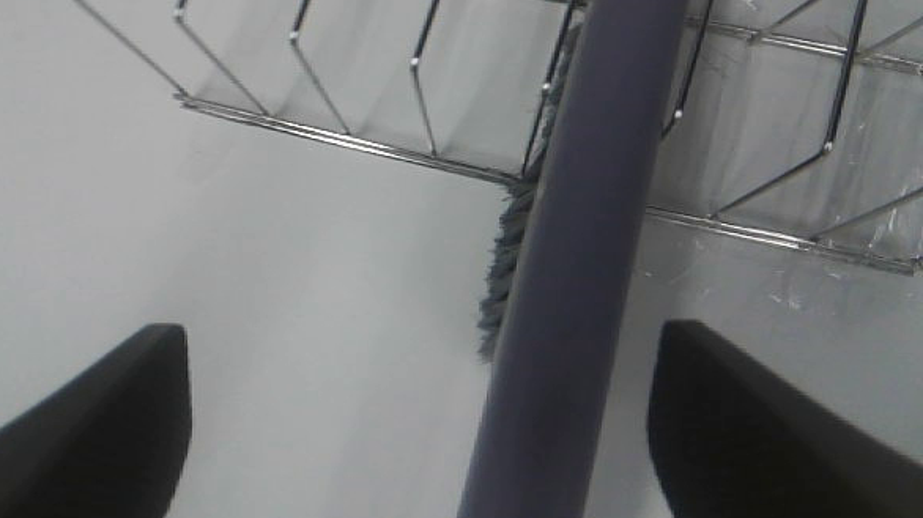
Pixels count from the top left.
[request] Compute the distance between the fingertips and the brush handle at (533, 460). Roughly is fine.
[reply] Roughly 8 cm
